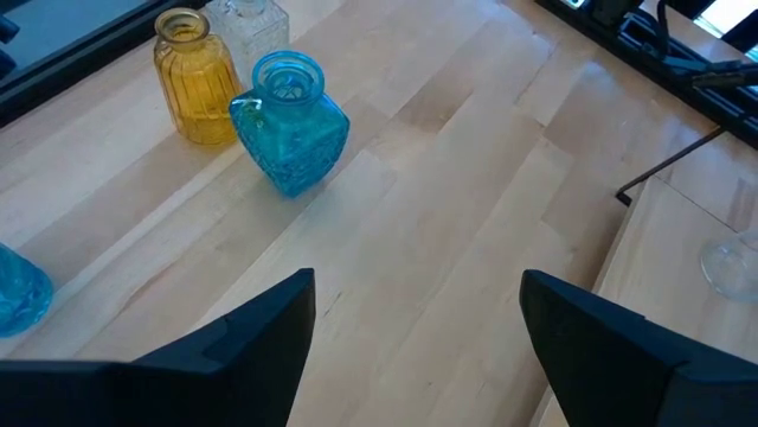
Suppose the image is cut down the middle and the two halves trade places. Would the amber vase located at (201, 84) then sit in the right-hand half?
yes
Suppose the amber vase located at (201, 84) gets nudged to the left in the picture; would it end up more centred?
no
